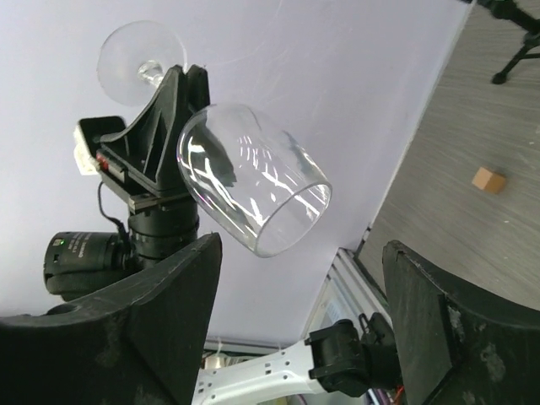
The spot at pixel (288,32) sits 62.7 centimeters from the camera.
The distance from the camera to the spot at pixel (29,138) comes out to 63.0 centimeters.
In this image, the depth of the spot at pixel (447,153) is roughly 55.7 centimeters.
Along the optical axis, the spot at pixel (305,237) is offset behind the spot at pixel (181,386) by 68.7 centimeters.
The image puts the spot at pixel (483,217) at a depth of 46.1 centimeters.
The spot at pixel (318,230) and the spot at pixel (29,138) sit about 54.6 centimeters from each other.
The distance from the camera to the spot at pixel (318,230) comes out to 79.2 centimeters.
